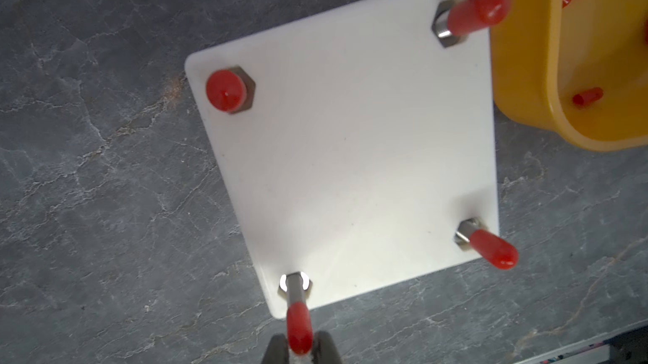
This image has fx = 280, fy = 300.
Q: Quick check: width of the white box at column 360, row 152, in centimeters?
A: 10.5 centimeters
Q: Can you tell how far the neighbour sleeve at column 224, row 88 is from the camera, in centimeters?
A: 7.9 centimeters
